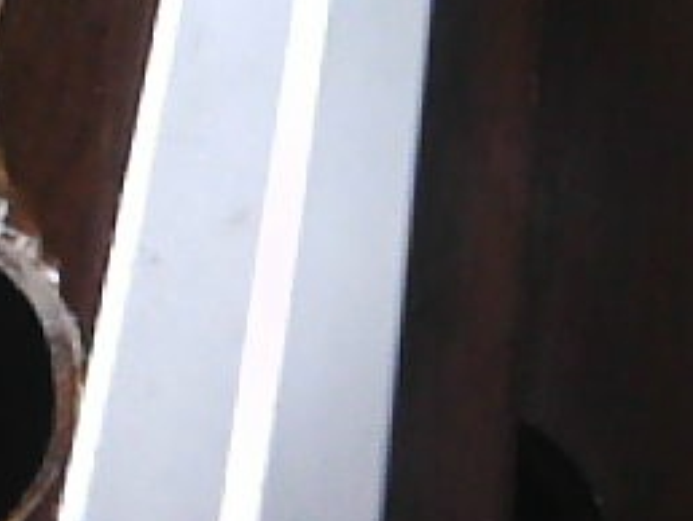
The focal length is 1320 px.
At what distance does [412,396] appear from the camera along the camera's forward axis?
15.2 centimetres

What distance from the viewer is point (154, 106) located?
0.471 feet

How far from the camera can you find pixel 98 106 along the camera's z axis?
16.1cm

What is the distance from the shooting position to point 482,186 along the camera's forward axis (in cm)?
16.4

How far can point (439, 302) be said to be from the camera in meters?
0.157

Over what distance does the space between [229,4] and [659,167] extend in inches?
3.42

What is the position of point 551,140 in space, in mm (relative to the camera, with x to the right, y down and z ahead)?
(31, -18, 201)

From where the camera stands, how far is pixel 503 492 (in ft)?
0.494

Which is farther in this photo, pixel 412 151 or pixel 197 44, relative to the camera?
pixel 197 44

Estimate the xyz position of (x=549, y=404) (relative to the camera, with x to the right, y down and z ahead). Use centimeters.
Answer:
(2.8, 2.0, 18.7)

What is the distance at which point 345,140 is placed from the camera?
11.9 cm

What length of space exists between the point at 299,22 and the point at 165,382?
0.038m

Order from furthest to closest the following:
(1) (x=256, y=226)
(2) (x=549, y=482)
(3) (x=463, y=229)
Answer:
(2) (x=549, y=482), (3) (x=463, y=229), (1) (x=256, y=226)

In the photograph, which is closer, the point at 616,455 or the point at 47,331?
the point at 47,331

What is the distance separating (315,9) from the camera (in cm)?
12.6

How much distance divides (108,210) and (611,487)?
0.267 feet

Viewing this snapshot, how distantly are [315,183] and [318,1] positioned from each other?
2.0 centimetres
